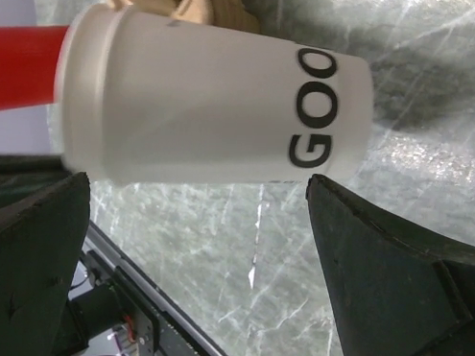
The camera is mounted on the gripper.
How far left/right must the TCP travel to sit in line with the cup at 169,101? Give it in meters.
Left 0.012 m.
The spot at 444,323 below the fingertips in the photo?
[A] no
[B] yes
[B] yes
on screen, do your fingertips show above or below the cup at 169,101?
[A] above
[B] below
[B] below
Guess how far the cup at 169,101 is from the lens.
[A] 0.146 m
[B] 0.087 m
[A] 0.146 m
